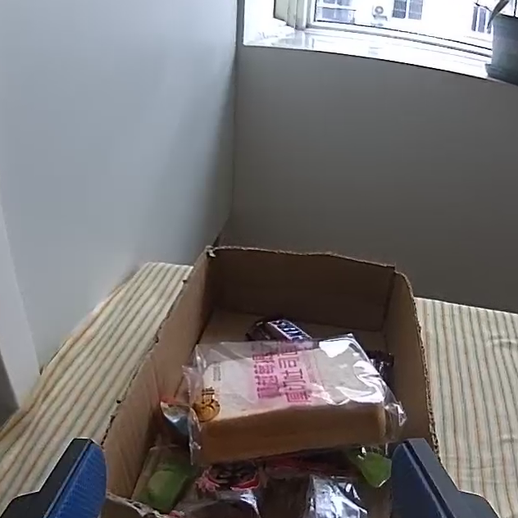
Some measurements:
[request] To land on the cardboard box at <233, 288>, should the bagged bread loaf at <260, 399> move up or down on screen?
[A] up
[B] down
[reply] A
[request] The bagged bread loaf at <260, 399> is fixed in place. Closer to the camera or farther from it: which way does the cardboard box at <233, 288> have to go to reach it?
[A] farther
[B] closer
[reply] B
